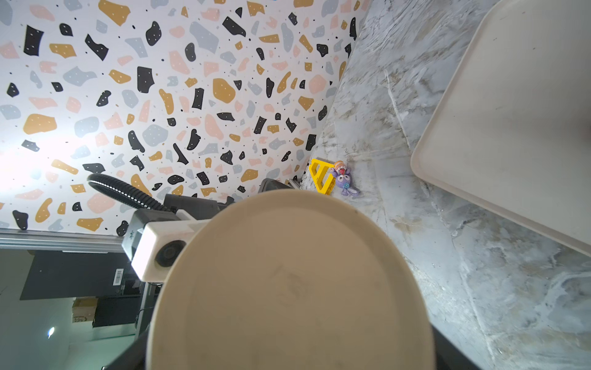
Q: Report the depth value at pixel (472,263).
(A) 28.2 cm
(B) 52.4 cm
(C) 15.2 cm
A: A
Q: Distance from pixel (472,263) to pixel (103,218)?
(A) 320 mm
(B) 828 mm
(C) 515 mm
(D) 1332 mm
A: B
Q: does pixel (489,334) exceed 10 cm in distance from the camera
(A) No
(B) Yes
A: B
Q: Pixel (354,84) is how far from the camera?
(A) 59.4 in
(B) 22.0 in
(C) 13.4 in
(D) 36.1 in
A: B
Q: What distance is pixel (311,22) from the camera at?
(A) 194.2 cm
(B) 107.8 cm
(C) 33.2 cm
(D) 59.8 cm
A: D
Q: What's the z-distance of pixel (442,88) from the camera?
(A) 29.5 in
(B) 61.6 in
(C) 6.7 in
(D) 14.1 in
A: D
